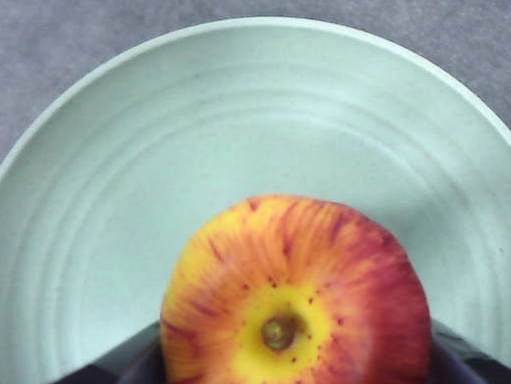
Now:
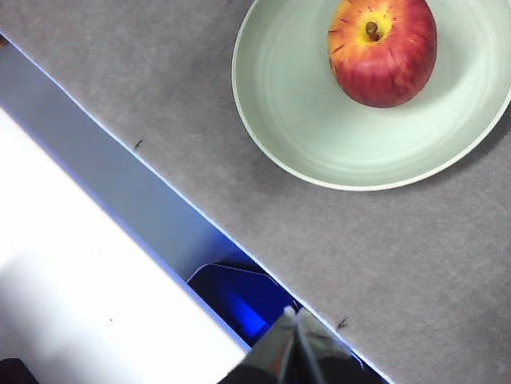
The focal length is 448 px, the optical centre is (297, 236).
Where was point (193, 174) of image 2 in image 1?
out of view
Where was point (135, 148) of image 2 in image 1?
out of view
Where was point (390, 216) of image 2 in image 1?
out of view
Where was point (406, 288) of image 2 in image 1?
out of view
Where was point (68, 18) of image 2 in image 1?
out of view
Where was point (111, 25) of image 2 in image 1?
out of view
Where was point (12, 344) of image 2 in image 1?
out of view
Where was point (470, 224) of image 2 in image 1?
out of view
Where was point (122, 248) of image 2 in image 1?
out of view
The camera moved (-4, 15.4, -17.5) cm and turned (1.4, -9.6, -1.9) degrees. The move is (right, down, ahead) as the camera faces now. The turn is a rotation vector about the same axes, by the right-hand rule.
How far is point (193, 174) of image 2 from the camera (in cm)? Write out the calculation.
Same point in image 1: out of view, so can't triangulate
Estimated depth ≈ 35.7 cm
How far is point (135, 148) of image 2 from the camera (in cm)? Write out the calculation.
Same point in image 1: out of view, so can't triangulate
Estimated depth ≈ 37.2 cm
